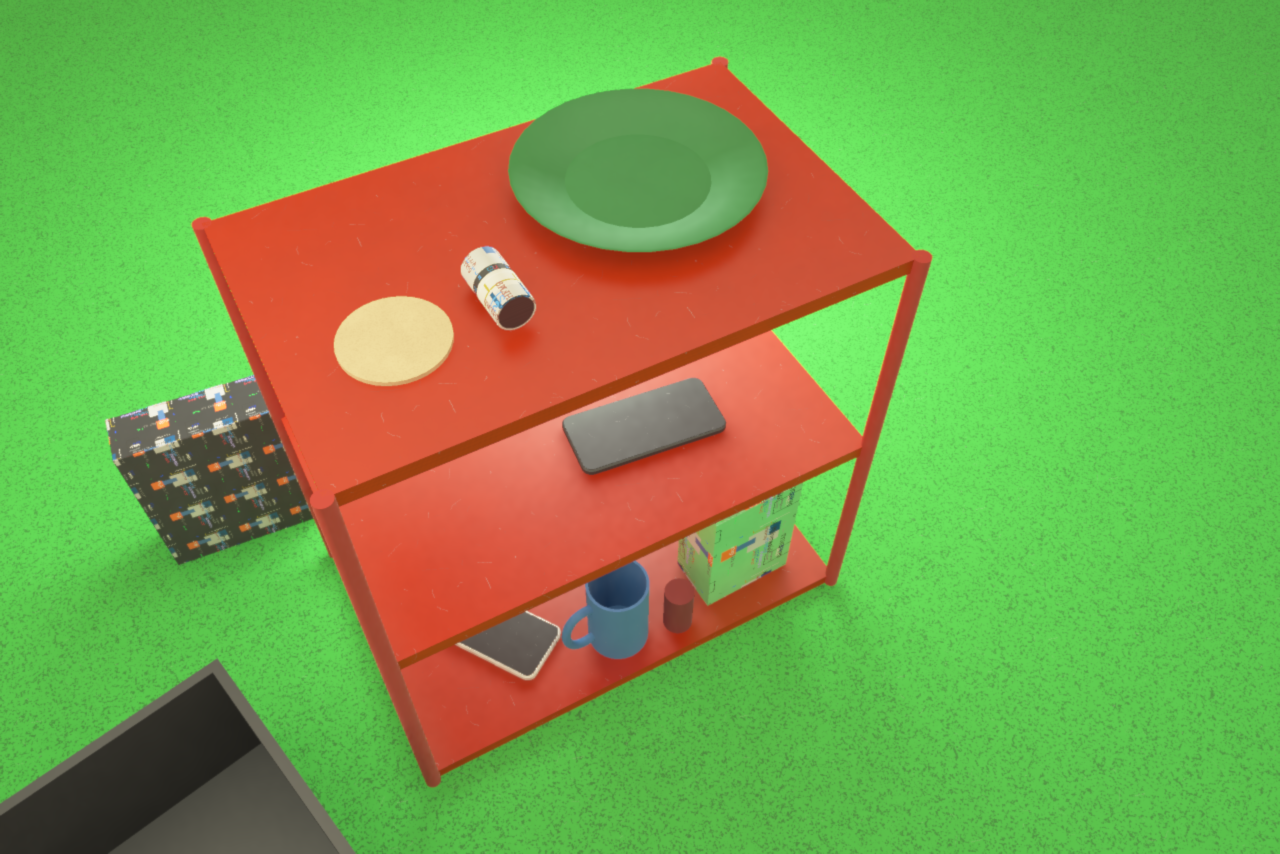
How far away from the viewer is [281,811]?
3.524 ft

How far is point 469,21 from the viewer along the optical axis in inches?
78.40

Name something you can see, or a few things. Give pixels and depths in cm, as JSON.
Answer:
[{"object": "cylinder", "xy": [678, 605], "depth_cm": 113.9}, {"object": "box", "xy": [208, 469], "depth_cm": 116.1}]

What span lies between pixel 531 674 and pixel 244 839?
322 millimetres

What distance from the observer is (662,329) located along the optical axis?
2.629 ft

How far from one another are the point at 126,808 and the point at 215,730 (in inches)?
4.12

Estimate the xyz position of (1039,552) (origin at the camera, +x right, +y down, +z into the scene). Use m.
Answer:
(0.477, 0.150, 1.274)

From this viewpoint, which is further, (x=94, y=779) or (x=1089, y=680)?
(x=1089, y=680)

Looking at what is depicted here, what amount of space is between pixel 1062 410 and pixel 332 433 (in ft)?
3.363

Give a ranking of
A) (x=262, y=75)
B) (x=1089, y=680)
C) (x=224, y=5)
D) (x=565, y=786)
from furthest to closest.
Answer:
(x=224, y=5)
(x=262, y=75)
(x=1089, y=680)
(x=565, y=786)

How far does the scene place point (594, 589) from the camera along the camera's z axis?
114.9cm

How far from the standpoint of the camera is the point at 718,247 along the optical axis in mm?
859

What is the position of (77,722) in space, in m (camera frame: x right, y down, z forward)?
(-0.597, 0.314, 1.134)

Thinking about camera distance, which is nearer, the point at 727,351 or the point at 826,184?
the point at 826,184

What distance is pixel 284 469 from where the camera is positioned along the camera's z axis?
1.211m

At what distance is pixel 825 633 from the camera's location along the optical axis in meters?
1.206

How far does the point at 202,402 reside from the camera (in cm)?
114.5

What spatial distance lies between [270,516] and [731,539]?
550 mm
